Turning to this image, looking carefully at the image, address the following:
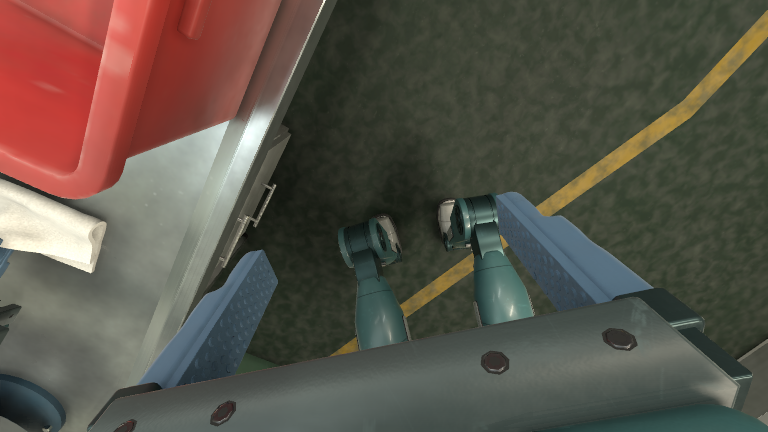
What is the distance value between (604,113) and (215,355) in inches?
51.78

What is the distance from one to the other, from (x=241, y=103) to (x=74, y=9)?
14.5 cm

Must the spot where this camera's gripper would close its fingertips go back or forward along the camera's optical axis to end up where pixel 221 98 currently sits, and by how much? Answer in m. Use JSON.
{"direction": "forward", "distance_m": 0.101}

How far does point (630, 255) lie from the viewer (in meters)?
1.311

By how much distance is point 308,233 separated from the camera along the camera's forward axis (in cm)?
124.1

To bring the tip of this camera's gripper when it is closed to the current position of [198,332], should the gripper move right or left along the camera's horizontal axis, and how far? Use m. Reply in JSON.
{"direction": "left", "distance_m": 0.059}

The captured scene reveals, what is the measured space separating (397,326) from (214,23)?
0.606 metres

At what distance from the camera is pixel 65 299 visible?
0.397 meters

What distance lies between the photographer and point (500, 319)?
2.074ft

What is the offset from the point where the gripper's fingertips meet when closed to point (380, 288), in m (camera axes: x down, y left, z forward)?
(0.149, 0.006, 0.552)

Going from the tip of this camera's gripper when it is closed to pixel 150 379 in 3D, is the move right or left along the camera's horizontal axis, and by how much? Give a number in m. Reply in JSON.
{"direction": "left", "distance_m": 0.064}

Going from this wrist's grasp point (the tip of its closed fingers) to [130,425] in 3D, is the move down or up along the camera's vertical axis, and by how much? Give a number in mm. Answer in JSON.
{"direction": "down", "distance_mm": 29}

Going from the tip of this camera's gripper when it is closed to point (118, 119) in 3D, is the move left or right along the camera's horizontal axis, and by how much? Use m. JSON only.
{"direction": "left", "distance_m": 0.113}

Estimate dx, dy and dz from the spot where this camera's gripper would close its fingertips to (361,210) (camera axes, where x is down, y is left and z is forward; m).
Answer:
(-0.033, 0.084, 1.052)

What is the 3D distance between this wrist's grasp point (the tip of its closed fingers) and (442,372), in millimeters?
99

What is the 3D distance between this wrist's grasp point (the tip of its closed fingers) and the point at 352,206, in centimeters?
105.2

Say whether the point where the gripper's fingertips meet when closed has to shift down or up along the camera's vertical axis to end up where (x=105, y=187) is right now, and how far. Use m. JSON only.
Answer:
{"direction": "up", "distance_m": 0.026}

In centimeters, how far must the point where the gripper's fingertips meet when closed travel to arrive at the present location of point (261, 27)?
21.7

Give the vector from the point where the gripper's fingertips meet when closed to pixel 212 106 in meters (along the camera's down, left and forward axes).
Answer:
(-0.096, 0.130, 0.092)

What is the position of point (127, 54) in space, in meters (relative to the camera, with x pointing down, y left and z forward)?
(-0.064, 0.102, 0.127)
